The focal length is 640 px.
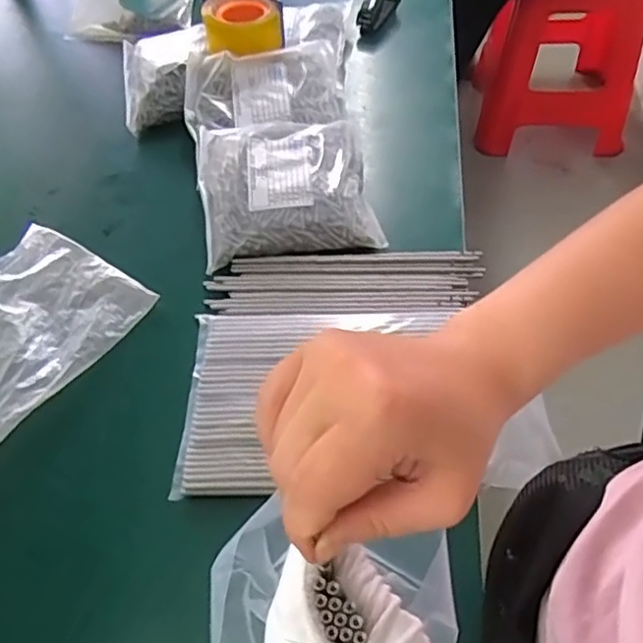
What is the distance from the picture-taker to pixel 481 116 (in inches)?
71.03

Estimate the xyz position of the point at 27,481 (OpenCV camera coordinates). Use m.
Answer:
(-0.254, 0.138, 0.554)

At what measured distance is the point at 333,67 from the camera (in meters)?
0.799

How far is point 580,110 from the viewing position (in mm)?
1720

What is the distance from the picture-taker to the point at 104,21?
0.920 m

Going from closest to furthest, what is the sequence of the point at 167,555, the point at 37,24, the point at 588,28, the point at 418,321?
the point at 167,555 → the point at 418,321 → the point at 37,24 → the point at 588,28

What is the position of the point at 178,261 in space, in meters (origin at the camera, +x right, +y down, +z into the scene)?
(-0.154, -0.065, 0.687)

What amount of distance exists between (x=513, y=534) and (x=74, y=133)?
2.371ft

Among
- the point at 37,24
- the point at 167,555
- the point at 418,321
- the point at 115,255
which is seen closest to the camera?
the point at 167,555

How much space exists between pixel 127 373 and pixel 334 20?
0.558m

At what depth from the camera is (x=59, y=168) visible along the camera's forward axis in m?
0.793

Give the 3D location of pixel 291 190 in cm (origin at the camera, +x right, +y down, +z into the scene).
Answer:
(-3.2, -14.0, 67.9)

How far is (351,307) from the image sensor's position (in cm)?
63.8

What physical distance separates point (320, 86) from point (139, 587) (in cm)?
58.0

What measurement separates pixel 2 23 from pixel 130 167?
1.463ft

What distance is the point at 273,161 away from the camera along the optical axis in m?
0.697

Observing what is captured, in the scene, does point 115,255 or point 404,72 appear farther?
point 404,72

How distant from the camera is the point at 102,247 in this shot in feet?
2.349

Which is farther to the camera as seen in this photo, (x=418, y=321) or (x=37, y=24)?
(x=37, y=24)

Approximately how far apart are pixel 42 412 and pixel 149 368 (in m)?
0.103

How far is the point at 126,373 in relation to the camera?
0.612 meters

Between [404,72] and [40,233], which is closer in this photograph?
[40,233]

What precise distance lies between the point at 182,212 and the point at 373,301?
246 millimetres
